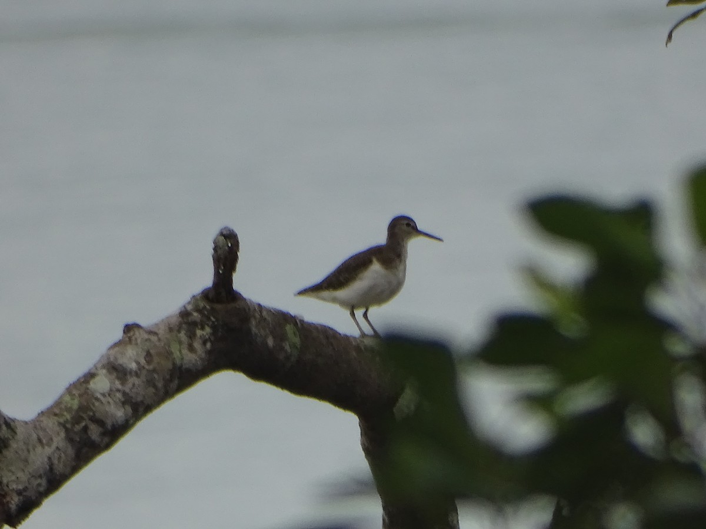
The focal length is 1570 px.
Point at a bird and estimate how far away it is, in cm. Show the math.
Location: (370, 273)
Edge pixels: (332, 302), (419, 229)
Size in the image = sqrt((419 - 332)^2 + (302 - 229)^2) = 114 px
Real size: about 13.5 cm
Distance from the camera = focal length * real size / size in the image = 1570 * 13.5 / 114 = 185.9 cm
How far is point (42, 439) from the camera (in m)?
1.102
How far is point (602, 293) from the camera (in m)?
0.797
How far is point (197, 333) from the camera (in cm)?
117.6
